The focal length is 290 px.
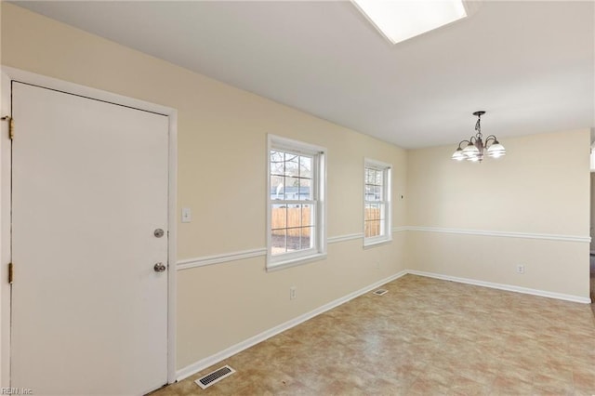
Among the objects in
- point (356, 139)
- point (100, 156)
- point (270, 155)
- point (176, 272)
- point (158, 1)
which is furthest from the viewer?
point (356, 139)

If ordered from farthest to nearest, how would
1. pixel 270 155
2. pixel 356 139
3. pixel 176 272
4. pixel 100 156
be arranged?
pixel 356 139 → pixel 270 155 → pixel 176 272 → pixel 100 156

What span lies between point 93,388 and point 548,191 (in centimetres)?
579

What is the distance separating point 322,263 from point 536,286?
11.4ft

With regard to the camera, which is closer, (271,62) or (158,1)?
(158,1)

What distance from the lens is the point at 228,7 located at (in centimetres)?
155

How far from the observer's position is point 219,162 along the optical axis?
8.34ft

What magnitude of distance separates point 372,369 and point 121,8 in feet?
10.00

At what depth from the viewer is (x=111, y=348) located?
6.32 feet

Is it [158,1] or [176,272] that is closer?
[158,1]

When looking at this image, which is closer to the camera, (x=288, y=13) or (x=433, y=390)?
(x=288, y=13)

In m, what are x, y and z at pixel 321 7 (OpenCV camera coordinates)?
(0.13, -1.02, 1.54)

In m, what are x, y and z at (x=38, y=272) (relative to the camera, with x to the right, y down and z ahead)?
(-1.49, 0.43, 1.66)

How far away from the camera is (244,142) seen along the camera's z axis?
2746 mm

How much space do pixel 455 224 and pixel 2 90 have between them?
5793mm

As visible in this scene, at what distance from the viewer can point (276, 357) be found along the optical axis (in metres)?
2.58

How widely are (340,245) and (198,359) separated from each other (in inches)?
88.3

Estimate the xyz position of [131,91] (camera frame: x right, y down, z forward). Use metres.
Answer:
(-1.16, -0.74, 2.01)

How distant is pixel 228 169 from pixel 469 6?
79.5 inches

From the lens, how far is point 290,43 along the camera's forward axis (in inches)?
74.6

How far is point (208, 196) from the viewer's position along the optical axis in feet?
8.05

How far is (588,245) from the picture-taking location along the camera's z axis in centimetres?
405

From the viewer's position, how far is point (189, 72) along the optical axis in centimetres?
233
